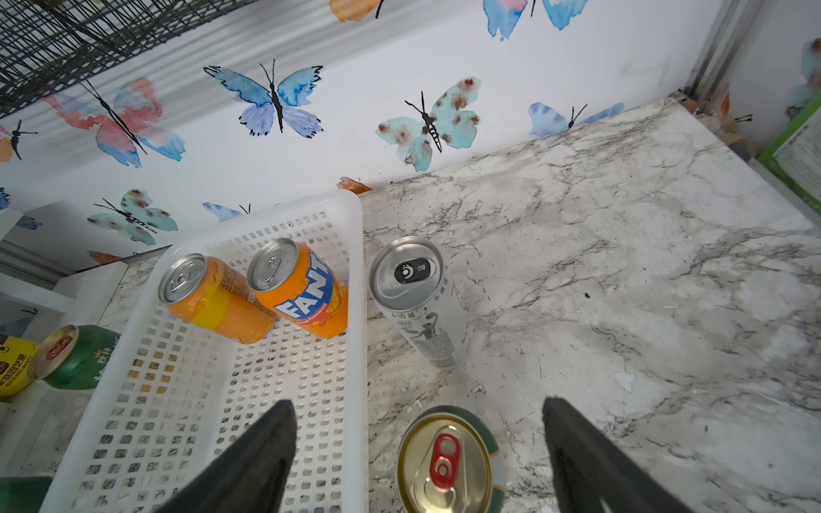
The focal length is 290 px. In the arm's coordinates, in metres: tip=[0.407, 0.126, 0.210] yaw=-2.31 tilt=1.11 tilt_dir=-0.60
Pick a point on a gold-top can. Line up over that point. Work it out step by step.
Gold-top can: at (444, 462)
Where the gripper would land: (454, 444)
Gap right in the image ~ -0.006 m
Gap up in the image ~ -0.008 m
Image right, in the arm's axes = (cos(yaw), sin(yaw)) = (cos(-2.31), sin(-2.31)) = (-0.674, -0.739)
Image up, in the arm's axes = (-sin(yaw), cos(yaw)) = (0.739, -0.674)
Move = gap right * image right + gap up * image up = -0.006 * (-0.674, -0.739) + (-0.008) * (0.739, -0.674) = (-0.002, 0.010) m
Goal = tip + move = (0.407, 0.126) + (-0.002, 0.010) = (0.405, 0.136) m
Distance to move = sqrt((-0.002)**2 + 0.010**2) = 0.010 m
Lined up before moving (within 0.02 m)? 0.010 < 0.02, so yes
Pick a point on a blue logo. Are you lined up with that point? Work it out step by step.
Blue logo: at (305, 297)
Where the gripper would land: (454, 444)
Gap right in the image ~ -0.132 m
Gap up in the image ~ 0.112 m
Image right, in the arm's axes = (cos(yaw), sin(yaw)) = (cos(-2.31), sin(-2.31)) = (-0.674, -0.739)
Image up, in the arm's axes = (-sin(yaw), cos(yaw)) = (0.739, -0.674)
Move = gap right * image right + gap up * image up = -0.132 * (-0.674, -0.739) + 0.112 * (0.739, -0.674) = (0.172, 0.022) m
Goal = tip + move = (0.407, 0.126) + (0.172, 0.022) = (0.579, 0.148) m
Distance to move = sqrt(0.172**2 + 0.022**2) = 0.173 m
Lined up (within 0.02 m)? 0.173 >= 0.02, so no
